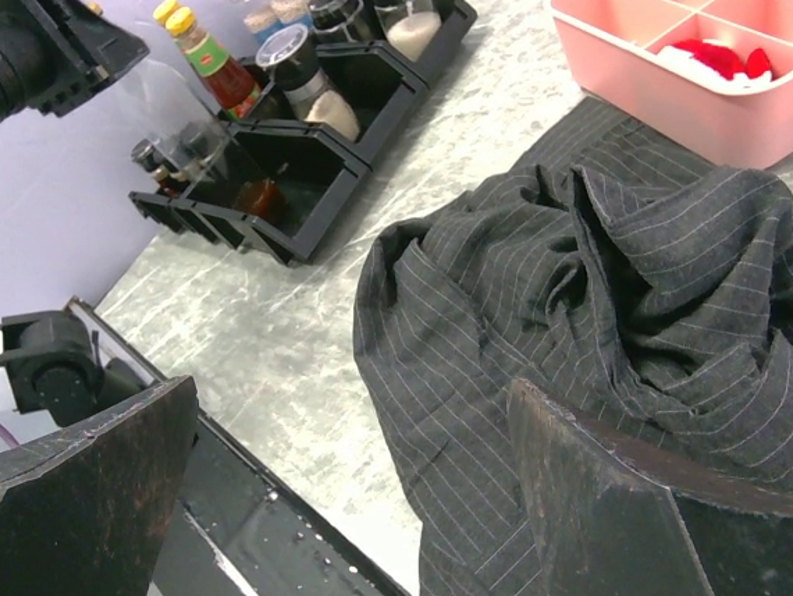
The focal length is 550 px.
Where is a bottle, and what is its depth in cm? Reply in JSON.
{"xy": [226, 77], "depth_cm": 63.5}
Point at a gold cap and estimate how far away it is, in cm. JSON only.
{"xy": [182, 20], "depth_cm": 59.1}
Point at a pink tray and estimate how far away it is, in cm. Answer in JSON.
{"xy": [618, 42], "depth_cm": 40.2}
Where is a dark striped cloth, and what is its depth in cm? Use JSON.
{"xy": [618, 272], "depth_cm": 30.2}
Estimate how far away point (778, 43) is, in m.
0.358
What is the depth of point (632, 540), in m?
0.077
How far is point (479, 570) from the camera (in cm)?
31.1
